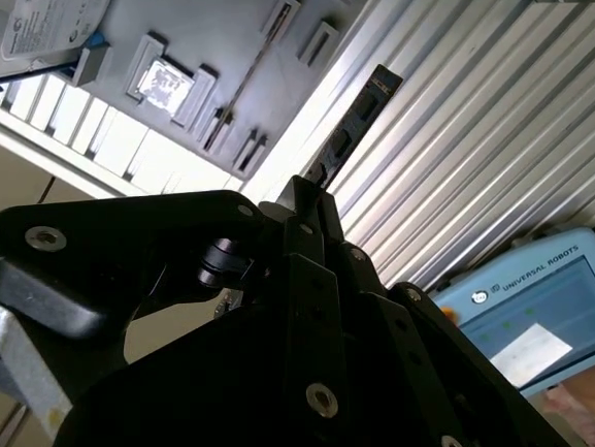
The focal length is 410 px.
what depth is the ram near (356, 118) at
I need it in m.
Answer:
0.149 m.
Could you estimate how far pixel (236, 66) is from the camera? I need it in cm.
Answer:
34.2 cm.
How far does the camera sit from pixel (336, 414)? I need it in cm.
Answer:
6.2 cm.
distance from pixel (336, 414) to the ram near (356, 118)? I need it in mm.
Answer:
111 mm.
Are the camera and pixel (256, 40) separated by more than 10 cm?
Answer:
Yes.
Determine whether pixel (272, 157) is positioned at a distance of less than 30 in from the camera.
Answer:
Yes.
